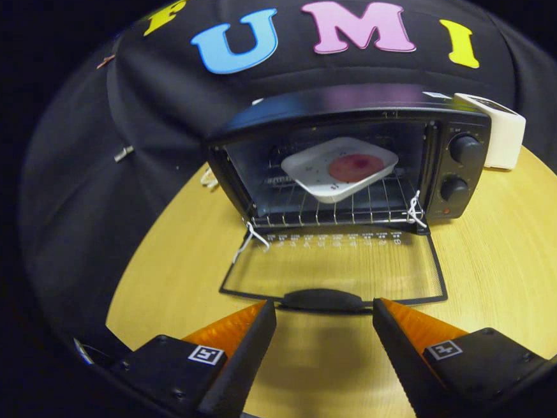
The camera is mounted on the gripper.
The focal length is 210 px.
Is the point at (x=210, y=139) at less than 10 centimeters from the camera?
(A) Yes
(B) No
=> (B) No
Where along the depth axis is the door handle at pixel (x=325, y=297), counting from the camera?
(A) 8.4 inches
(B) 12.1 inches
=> (A) 8.4 inches
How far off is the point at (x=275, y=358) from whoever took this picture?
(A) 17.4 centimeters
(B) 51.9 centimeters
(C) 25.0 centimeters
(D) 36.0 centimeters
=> (A) 17.4 centimeters
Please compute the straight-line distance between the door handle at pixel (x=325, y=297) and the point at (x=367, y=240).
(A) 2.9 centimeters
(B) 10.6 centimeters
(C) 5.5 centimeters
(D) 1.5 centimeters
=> (B) 10.6 centimeters
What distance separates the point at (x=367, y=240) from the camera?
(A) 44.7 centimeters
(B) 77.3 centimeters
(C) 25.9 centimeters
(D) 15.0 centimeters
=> (C) 25.9 centimeters
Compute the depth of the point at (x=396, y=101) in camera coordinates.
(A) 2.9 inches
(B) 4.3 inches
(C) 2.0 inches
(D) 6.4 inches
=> (D) 6.4 inches
